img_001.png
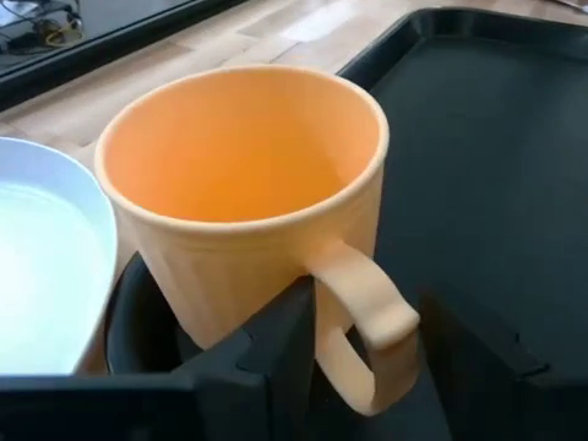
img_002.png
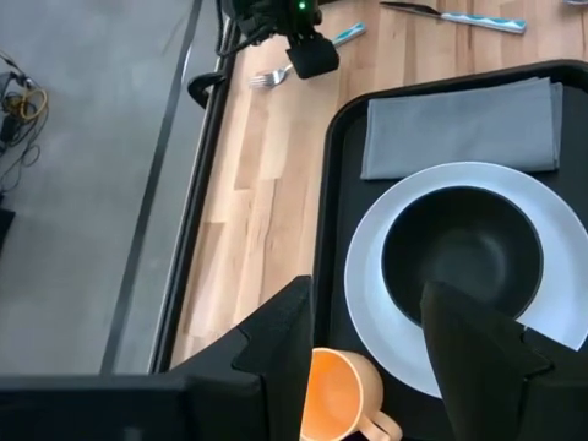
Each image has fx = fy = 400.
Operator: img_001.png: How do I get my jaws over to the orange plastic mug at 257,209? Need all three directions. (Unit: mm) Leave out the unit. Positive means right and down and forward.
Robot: [-43, -1, 72]
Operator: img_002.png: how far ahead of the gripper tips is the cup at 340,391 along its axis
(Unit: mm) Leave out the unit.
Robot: 247
